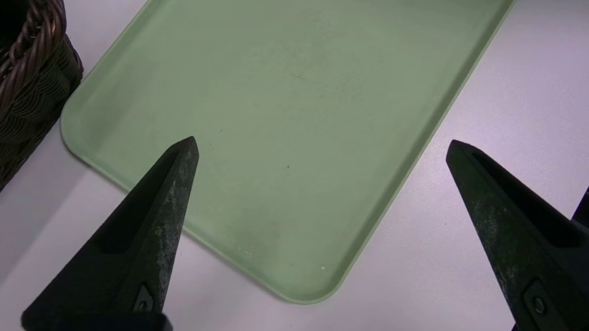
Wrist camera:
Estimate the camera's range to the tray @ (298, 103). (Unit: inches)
11.4 in.

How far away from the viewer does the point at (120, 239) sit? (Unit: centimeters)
7.8 cm.

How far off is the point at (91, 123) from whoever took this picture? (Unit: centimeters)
28.5 cm.

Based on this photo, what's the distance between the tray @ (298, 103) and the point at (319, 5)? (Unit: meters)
0.094 m.

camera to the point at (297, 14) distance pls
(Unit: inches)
11.8 in.

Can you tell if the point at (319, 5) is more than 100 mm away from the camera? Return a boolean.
True

